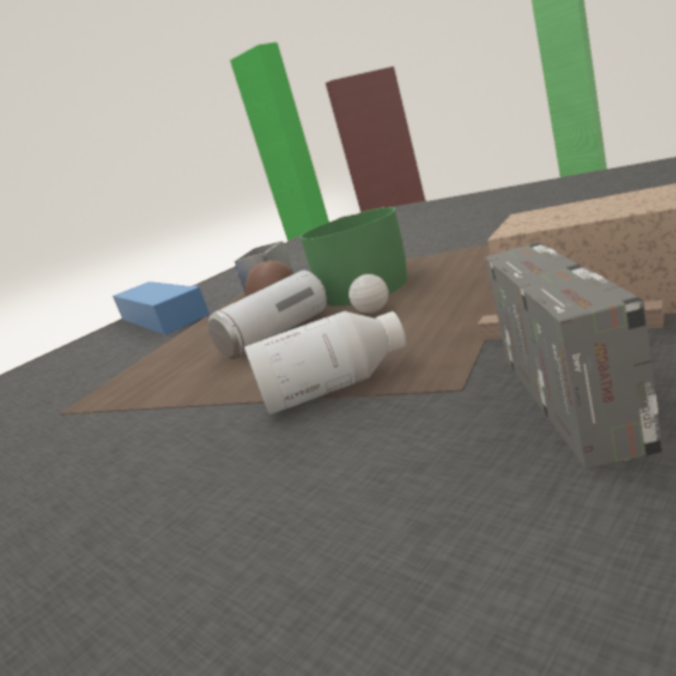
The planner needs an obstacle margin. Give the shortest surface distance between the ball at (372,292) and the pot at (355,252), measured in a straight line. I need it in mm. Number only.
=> 21
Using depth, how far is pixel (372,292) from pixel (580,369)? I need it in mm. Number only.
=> 342
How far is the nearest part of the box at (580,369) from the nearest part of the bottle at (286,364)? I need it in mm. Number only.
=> 73
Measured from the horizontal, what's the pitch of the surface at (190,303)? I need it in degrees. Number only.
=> 90
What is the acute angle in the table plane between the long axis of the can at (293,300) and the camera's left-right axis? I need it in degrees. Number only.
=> 43
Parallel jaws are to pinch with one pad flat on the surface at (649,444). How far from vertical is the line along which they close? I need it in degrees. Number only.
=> 90
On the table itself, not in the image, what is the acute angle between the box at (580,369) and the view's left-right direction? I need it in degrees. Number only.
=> 90
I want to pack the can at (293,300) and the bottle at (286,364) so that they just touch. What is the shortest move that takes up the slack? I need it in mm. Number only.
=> 117
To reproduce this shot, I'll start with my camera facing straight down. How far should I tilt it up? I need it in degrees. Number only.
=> 71
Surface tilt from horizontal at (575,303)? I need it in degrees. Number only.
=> 0
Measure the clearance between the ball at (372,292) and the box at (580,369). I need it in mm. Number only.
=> 201
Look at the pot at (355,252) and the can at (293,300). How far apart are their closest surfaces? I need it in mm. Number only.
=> 10
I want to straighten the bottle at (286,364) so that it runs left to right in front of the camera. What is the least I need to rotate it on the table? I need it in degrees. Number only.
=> 15
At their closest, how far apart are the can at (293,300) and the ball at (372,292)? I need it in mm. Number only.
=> 41
